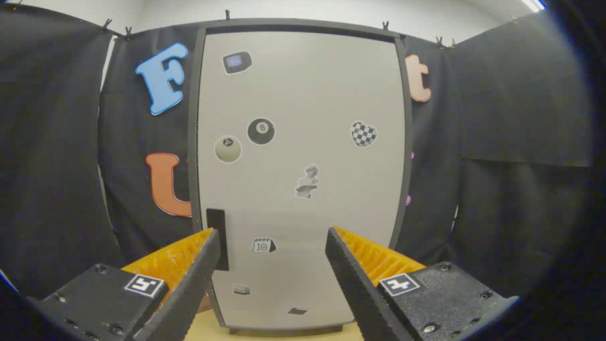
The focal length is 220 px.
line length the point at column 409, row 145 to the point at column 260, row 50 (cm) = 32
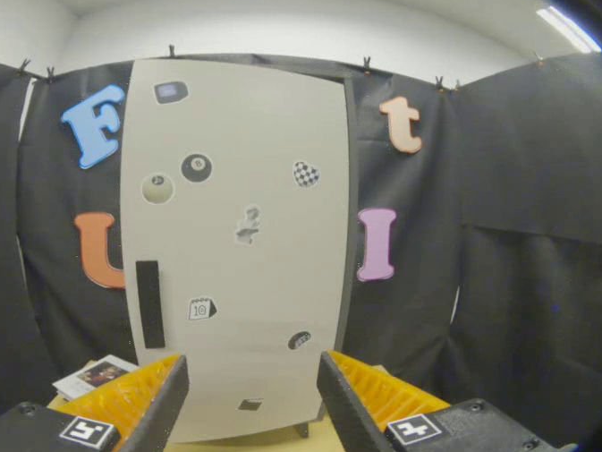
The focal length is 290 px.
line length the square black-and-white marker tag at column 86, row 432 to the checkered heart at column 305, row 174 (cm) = 44
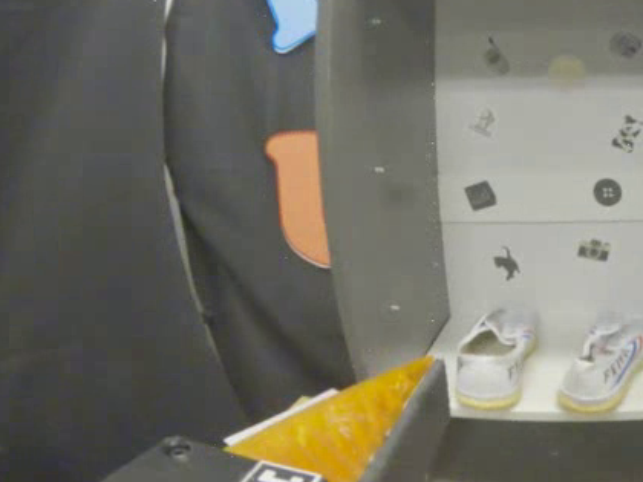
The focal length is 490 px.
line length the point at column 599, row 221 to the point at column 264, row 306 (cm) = 73
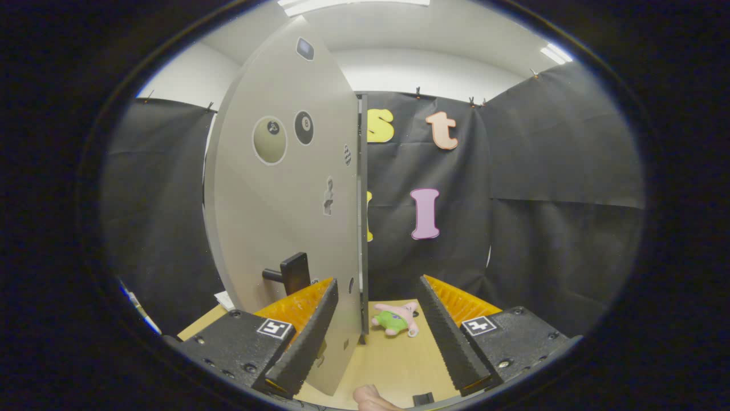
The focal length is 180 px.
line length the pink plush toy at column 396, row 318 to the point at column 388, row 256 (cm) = 43
